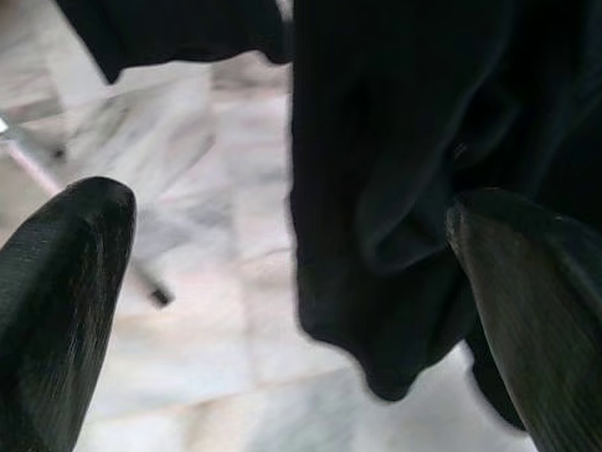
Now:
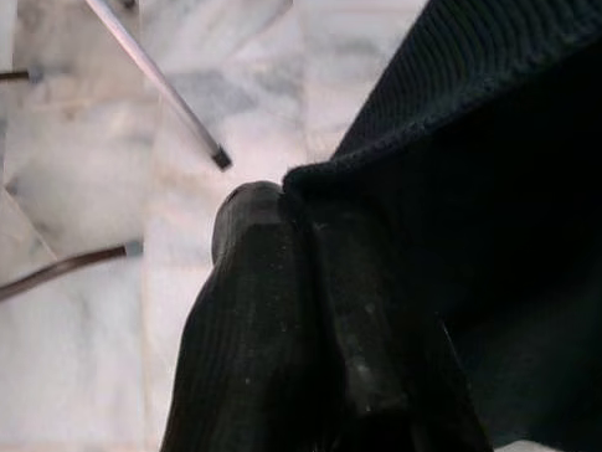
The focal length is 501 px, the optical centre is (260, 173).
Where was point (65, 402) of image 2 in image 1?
out of view
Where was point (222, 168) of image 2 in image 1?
[163, 304]
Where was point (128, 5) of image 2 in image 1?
[57, 154]
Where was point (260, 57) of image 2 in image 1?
[189, 193]
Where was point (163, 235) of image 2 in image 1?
[104, 384]
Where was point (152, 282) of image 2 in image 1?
[94, 440]
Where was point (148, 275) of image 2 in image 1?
[90, 435]
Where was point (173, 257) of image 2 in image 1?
[116, 408]
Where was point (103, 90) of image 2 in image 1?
hidden
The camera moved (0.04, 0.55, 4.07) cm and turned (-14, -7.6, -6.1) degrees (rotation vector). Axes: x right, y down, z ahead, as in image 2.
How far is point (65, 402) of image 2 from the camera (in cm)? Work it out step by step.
Match in image 1: out of view, so can't triangulate
Estimated depth ≈ 76.0 cm
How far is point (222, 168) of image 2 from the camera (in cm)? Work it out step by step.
Match in image 1: (163, 304)
Lens distortion: small
With the camera's turn undone = (163, 304) rotated by (14, 7.6, 6.1) degrees = (226, 171)
Disparity in x = 226 − 222 = 4 px, too small to triangulate
Estimated depth ≈ 80.4 cm
